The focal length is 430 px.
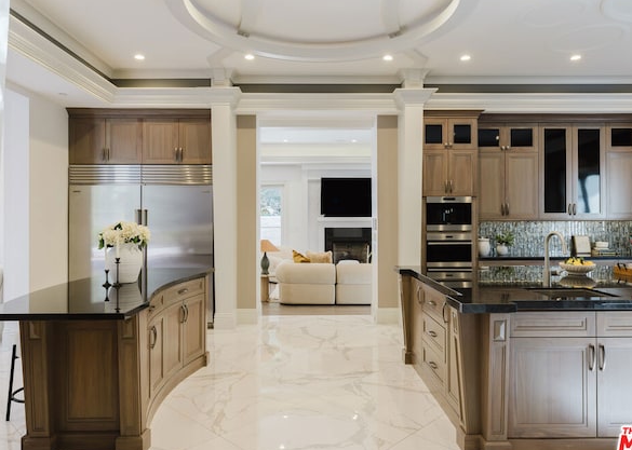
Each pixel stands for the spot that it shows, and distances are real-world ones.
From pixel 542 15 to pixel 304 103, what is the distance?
104 inches

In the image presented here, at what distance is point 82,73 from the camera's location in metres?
4.38

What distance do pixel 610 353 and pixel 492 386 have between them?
0.68 metres

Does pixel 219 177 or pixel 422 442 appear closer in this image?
pixel 422 442

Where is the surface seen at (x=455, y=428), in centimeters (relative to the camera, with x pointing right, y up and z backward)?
(87, -127, -269)

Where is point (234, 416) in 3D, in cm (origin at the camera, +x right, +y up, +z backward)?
(-55, -129, -297)

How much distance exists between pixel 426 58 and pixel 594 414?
3.66 metres

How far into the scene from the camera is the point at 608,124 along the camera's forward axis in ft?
17.6

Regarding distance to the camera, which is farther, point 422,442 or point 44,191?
point 44,191

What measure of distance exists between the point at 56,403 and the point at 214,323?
271 centimetres

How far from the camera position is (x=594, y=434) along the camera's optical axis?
92.6 inches

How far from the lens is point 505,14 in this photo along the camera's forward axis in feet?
11.9

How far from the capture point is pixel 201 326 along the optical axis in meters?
3.86

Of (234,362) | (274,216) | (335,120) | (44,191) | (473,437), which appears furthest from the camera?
(274,216)

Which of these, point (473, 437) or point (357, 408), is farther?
point (357, 408)

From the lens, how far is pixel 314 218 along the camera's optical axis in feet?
33.8

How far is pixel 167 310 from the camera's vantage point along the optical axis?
315cm

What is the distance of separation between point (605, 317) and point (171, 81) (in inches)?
193

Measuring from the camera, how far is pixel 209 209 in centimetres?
524

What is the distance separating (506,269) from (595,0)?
228 cm

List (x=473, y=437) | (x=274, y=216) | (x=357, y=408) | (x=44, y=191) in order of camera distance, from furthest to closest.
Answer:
1. (x=274, y=216)
2. (x=44, y=191)
3. (x=357, y=408)
4. (x=473, y=437)

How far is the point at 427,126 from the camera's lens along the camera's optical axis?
515 cm

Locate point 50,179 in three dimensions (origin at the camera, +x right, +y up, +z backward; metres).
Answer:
(-3.01, 0.52, -4.98)
